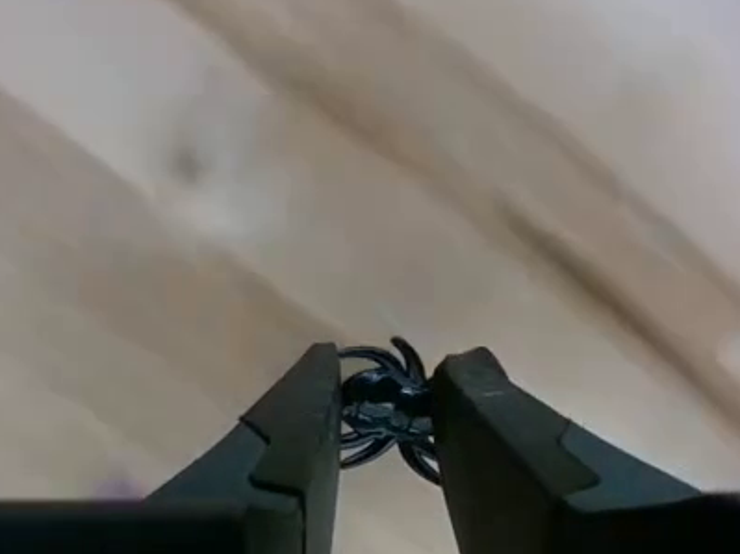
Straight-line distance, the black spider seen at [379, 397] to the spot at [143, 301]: 50 mm.
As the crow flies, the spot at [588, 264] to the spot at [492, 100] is 38 mm.
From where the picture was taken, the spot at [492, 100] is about 116 mm away.
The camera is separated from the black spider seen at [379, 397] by 113 mm.
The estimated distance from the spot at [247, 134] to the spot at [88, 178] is 32 mm.
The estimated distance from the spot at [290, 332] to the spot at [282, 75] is 50 mm.
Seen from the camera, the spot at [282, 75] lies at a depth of 113 mm.
